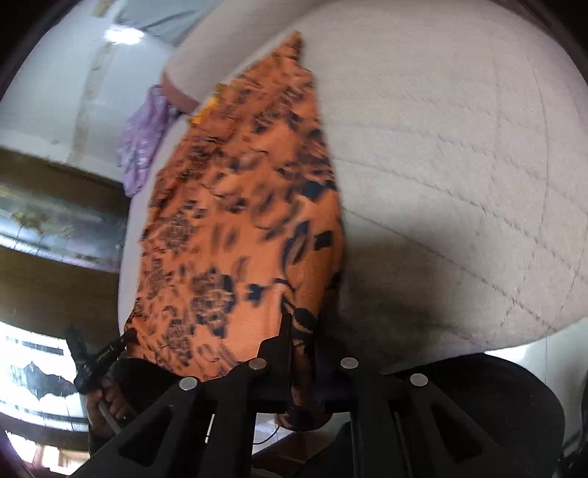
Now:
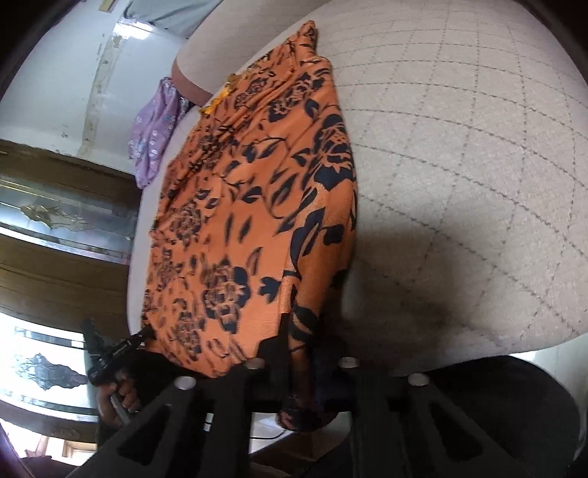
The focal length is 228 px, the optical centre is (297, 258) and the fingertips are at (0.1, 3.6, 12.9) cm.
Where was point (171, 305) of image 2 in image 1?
[162, 312]
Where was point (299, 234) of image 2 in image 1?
[287, 244]
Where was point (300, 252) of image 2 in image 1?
[289, 261]
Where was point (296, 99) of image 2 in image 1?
[280, 112]
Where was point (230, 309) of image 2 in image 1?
[218, 315]
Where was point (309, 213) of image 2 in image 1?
[297, 224]
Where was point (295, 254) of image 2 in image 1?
[283, 263]
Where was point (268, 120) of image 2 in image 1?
[253, 133]
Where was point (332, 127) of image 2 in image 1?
[314, 142]
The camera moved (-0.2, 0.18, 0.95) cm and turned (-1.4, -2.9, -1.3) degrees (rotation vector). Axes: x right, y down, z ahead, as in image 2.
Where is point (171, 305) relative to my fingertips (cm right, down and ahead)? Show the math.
In image 1: (162, 312)
Lens distortion: too large to triangulate
Estimated depth ≈ 27.2 cm
Right of the camera ≈ -17.1 cm
Down from the camera ≈ 6.4 cm
From the fingertips = (right, down, depth) - fingertips = (-17.1, 6.4, 27.2) - (0.1, 3.6, 12.9) = (-17.2, 2.8, 14.3) cm
Would closing now pinch that exact spot? no
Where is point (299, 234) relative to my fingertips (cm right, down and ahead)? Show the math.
In image 1: (287, 244)
Lens distortion: small
Without the rotation = (287, 244) rotated by (1.4, 2.9, 1.3) degrees = (299, 238)
Disparity in y = 238 - 234 = 4 px, too small to triangulate
Estimated depth ≈ 12.3 cm
Right of the camera = (x - centre x) · depth / focal length = (299 - 297) · 12.3 / 228 = 0.1 cm
Down from the camera = (y - centre y) · depth / focal length = (234 - 258) · 12.3 / 228 = -1.3 cm
From the fingertips = (right, down, depth) - fingertips = (0.1, -1.3, 12.3) - (0.1, 3.6, 12.9) = (0.0, -4.9, -0.6) cm
Would closing now pinch that exact spot? no
